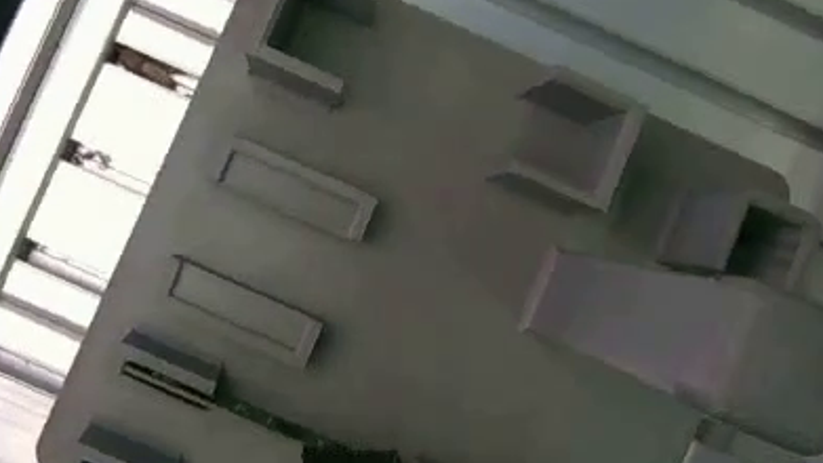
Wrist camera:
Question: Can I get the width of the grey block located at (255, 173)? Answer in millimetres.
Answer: 19 millimetres

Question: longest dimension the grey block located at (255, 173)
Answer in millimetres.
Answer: 53 millimetres

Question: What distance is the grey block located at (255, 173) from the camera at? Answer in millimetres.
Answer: 292 millimetres

